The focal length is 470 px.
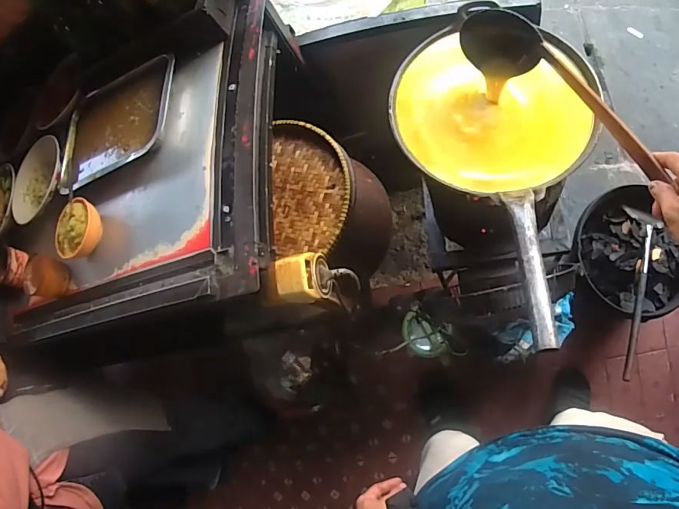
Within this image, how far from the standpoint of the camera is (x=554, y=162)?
63.3 cm

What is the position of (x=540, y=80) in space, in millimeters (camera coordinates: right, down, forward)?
(304, -293, 679)

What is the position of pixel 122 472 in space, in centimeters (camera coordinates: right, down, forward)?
(-43.9, 36.9, 74.9)

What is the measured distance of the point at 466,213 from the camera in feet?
3.27

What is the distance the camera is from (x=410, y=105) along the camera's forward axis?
0.73 metres

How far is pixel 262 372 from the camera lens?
3.990ft

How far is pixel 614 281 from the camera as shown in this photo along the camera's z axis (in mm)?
888

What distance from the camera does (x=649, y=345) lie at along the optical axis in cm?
108.4

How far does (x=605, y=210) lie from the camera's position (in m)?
0.94

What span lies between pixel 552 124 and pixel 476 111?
0.12 metres

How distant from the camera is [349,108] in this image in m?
1.23

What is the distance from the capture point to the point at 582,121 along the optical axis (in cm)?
63.6

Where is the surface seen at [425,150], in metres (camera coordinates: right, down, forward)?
(0.123, -0.157, 0.688)
